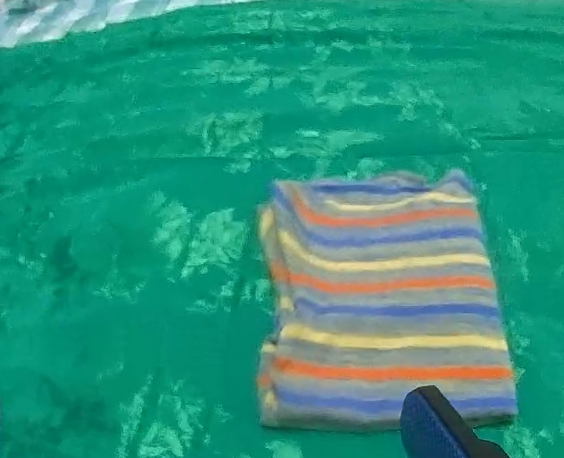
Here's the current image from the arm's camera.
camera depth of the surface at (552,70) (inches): 26.3
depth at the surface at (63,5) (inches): 49.3
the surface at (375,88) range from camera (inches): 25.3
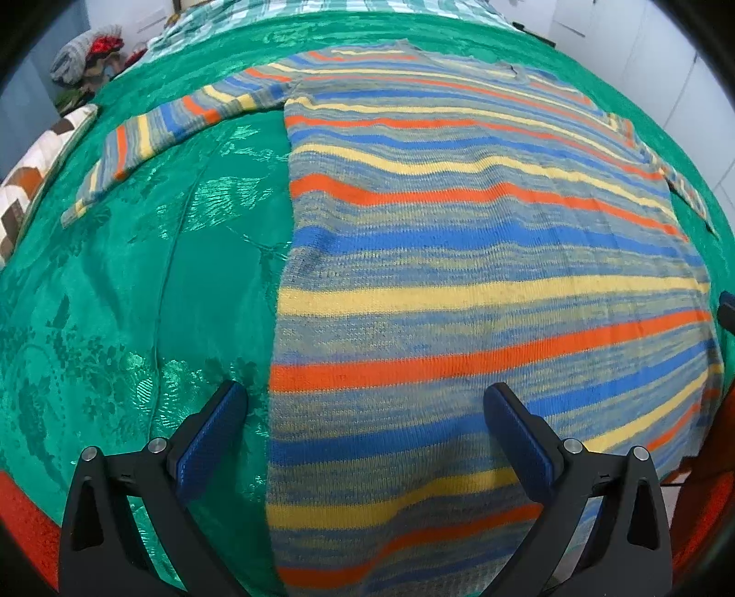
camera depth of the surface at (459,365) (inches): 3.7
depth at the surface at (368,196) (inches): 4.7
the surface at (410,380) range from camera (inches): 3.6
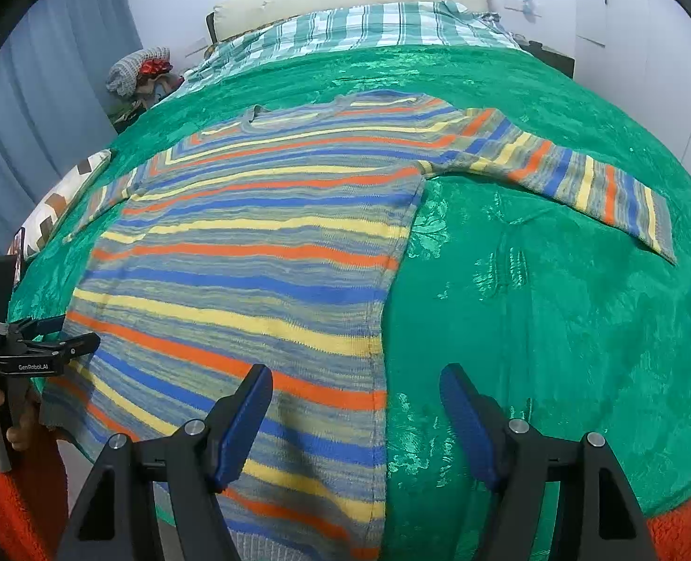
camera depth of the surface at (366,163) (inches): 9.3
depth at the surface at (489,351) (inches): 5.1
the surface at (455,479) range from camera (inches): 3.9
